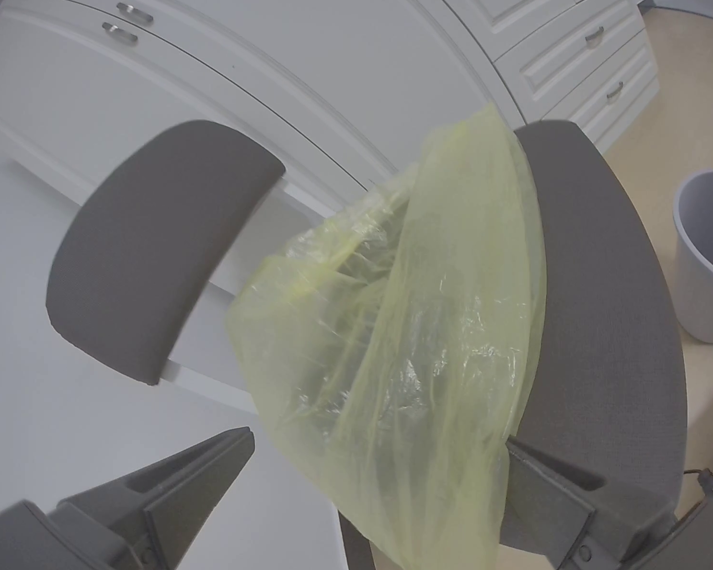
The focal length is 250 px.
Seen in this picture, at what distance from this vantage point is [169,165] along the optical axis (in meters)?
0.286

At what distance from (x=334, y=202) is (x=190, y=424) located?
0.612 m

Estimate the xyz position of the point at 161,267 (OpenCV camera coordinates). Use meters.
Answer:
(-0.232, -0.026, 0.252)

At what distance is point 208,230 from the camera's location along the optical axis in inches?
11.64

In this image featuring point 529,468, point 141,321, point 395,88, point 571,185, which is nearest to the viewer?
point 529,468

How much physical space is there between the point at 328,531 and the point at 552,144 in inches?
34.40

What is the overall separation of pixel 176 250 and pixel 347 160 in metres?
0.357

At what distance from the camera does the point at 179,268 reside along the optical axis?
0.868 feet

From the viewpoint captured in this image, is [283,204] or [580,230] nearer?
[580,230]

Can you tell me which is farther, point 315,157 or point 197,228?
point 315,157

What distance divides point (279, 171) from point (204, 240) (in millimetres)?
180

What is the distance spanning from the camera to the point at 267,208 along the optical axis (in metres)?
0.467

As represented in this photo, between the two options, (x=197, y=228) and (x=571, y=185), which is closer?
(x=571, y=185)

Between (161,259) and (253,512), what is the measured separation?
0.562m

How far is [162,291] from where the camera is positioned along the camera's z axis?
0.811 feet

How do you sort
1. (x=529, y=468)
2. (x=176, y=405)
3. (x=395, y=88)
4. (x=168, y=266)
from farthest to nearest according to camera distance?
(x=176, y=405) > (x=395, y=88) > (x=168, y=266) > (x=529, y=468)

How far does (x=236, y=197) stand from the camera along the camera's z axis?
32.9 cm

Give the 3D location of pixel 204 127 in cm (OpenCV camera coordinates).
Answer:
(-24.3, -25.8, 33.2)

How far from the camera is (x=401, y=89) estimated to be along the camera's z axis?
41.3cm

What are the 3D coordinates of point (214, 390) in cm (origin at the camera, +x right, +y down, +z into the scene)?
(-17.7, 12.6, 26.6)

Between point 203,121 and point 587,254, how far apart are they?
1.686ft

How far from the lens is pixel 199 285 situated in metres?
0.282

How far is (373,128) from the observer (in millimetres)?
451
